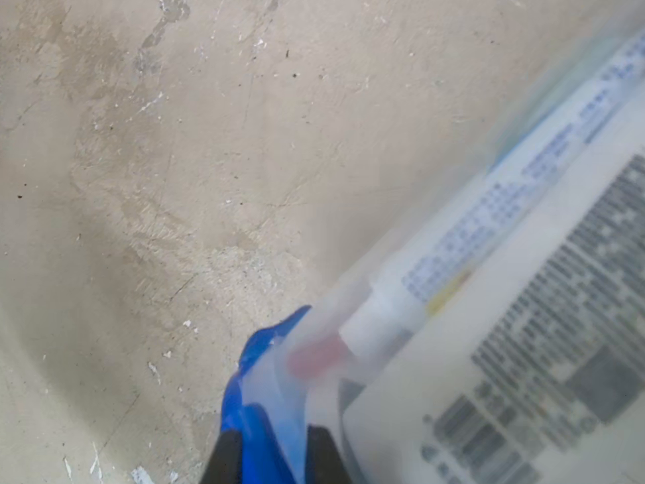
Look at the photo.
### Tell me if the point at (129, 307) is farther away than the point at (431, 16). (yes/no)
yes

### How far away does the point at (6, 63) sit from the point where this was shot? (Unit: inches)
14.4 inches

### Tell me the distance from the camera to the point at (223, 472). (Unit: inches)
3.2 inches

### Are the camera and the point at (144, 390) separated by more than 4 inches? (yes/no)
yes

